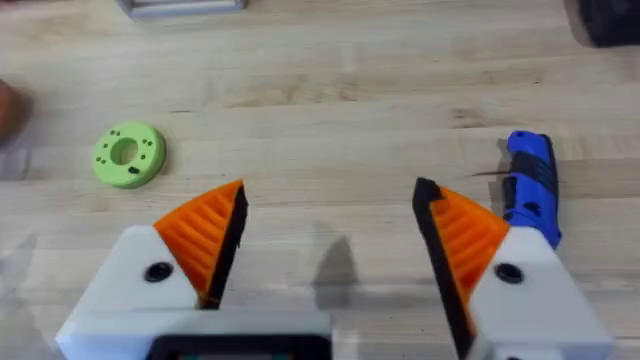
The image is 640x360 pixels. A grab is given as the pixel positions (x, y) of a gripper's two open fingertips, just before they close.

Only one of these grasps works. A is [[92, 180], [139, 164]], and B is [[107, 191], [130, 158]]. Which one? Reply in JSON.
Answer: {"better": "B", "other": "finger_hits_object"}

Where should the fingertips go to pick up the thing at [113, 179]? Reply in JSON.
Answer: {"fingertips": [[115, 198], [132, 154]]}

